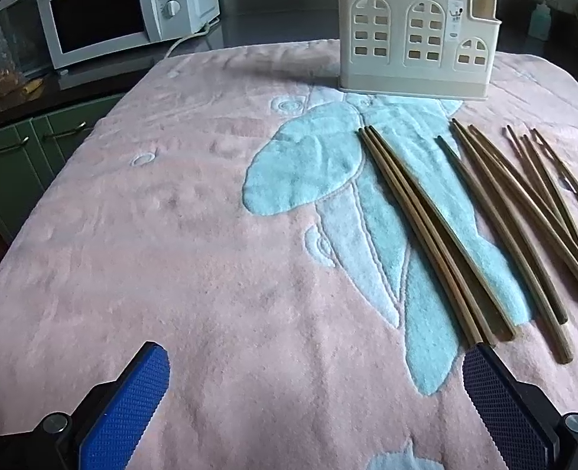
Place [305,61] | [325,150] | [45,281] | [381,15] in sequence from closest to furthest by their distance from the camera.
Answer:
[45,281], [325,150], [381,15], [305,61]

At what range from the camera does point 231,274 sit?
222 mm

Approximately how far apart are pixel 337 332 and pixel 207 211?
5.36 inches

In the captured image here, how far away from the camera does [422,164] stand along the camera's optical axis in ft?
0.96

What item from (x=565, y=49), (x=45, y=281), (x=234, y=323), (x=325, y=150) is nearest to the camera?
(x=234, y=323)

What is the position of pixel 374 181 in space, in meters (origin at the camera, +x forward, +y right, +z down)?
(0.281, 0.068, -0.042)

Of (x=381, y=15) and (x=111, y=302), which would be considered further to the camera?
(x=381, y=15)

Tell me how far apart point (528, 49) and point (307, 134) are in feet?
2.60

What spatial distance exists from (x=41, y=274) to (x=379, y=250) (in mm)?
250

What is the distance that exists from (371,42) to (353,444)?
1.277 feet

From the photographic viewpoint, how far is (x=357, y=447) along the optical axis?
143 mm

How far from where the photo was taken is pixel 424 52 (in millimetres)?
360

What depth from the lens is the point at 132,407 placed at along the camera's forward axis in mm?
85

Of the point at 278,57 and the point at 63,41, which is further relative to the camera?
the point at 63,41

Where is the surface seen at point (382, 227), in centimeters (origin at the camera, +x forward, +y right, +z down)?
(24.3, 6.3, -0.5)

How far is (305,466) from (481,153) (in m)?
0.30

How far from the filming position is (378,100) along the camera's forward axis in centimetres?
38.8

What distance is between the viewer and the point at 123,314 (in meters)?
0.20

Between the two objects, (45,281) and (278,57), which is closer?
(45,281)

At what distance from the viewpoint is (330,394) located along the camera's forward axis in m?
0.16

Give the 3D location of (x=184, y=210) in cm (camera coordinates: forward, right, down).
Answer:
(27.0, -7.9, -1.9)

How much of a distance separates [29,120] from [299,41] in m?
0.67

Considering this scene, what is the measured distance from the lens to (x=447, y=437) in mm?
140
